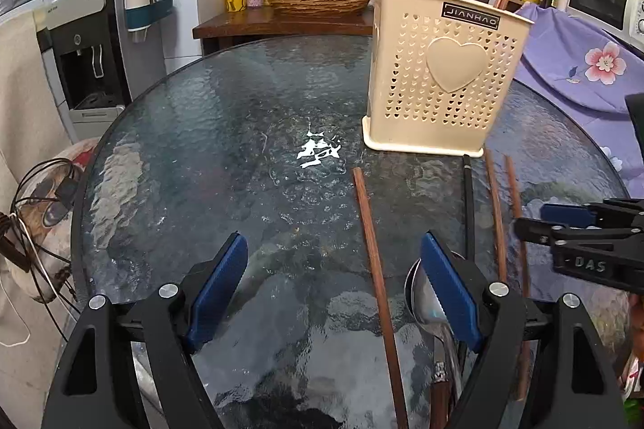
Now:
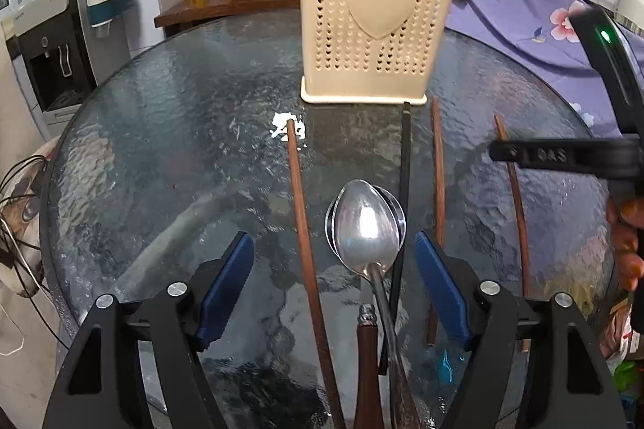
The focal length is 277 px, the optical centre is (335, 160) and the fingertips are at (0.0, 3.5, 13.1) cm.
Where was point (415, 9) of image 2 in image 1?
[488, 66]
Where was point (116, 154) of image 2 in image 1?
[149, 170]
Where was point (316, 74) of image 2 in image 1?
[384, 121]
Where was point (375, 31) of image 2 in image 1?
[449, 84]
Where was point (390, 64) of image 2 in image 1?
[456, 117]
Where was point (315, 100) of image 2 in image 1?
[379, 147]
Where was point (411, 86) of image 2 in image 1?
[472, 139]
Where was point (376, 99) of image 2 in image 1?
[438, 150]
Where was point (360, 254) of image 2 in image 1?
[438, 319]
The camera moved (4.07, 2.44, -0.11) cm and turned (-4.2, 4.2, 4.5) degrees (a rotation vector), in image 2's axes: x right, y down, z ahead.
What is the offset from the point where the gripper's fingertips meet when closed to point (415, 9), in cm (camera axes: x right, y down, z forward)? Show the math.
Same point in image 1: (488, 66)
Lens distortion: too large to triangulate
Depth: about 21.0 cm
Right of the camera: about 7.0 cm
Down from the camera: about -13.2 cm
From the fingertips = (right, down, depth) - fingertips = (7.0, -13.2, 21.0) - (0.0, 3.5, 13.1) = (7.0, -16.7, 7.9) cm
Would closing now pinch that exact spot? no
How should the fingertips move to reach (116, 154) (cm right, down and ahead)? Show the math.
Same point in image 1: (149, 170)
Lens distortion: too large to triangulate
Depth: about 20.7 cm
Right of the camera: about -21.2 cm
Down from the camera: about -0.6 cm
From the fingertips = (right, down, depth) - fingertips = (-21.2, -0.6, 20.7) - (0.0, 3.5, 13.1) = (-21.2, -4.1, 7.6) cm
Would closing now pinch that exact spot? no
